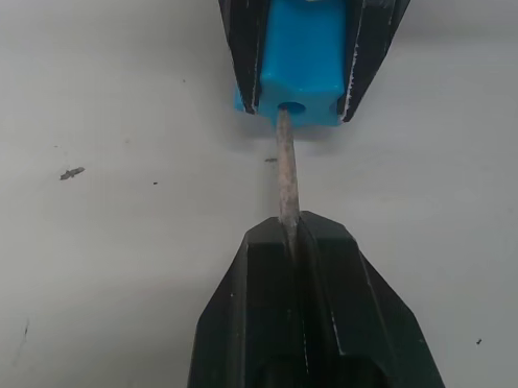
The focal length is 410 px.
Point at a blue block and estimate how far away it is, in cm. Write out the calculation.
Position in the image: (303, 51)
Opposite edges: (298, 125), (310, 1)
Size in pixels = sqrt((310 - 298)^2 + (125 - 1)^2) = 125 px
True size: about 3.2 cm
Distance = focal length * true size / size in pixels = 410 * 3.2 / 125 = 10.5 cm
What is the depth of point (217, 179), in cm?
11.9
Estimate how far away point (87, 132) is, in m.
0.127
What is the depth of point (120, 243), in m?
0.111
